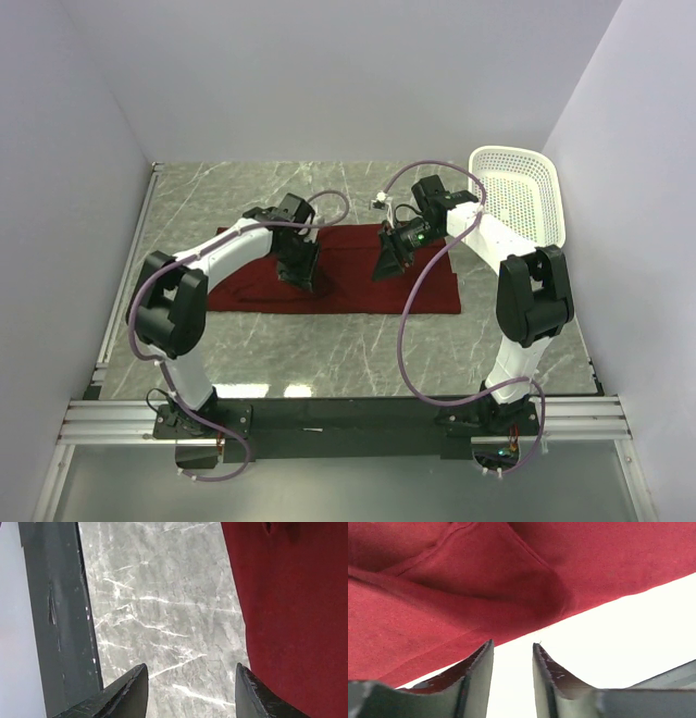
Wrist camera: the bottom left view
Q1. Does the black base rail seen at column 62, row 625 lie left or right of the jaws?
A1. Left.

Q2. How far back from the lens is the black base rail seen at column 62, row 625, in cm?
A2. About 42.6 cm.

